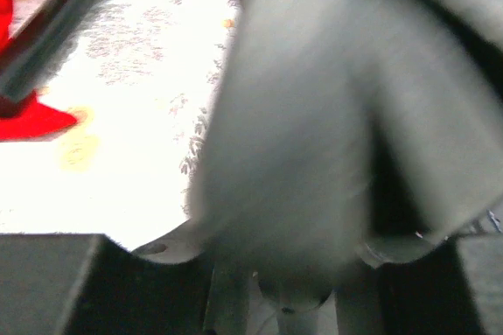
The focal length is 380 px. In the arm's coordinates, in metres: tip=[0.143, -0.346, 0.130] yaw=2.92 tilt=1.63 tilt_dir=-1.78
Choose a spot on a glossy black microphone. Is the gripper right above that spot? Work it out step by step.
Glossy black microphone: pixel (35, 42)
Going straight down, the gripper lands at: (286, 288)
Error right in the image ≈ -0.224 m
Error up in the image ≈ 0.186 m
Image right, in the arm's axes = (cos(yaw), sin(yaw)) = (cos(2.92), sin(2.92)) = (-0.976, 0.220)
Image up, in the arm's axes = (-sin(yaw), cos(yaw)) = (-0.220, -0.976)
Move = error right · image right + error up · image up = -0.224 · (-0.976, 0.220) + 0.186 · (-0.220, -0.976) = (0.178, -0.231) m
Target = tip + move = (0.143, -0.346) + (0.178, -0.231) = (0.321, -0.577) m
Distance to move = √(0.178² + (-0.231)²) = 0.292 m
Lined up (within 0.02 m)? 0.292 ≥ 0.02, so no
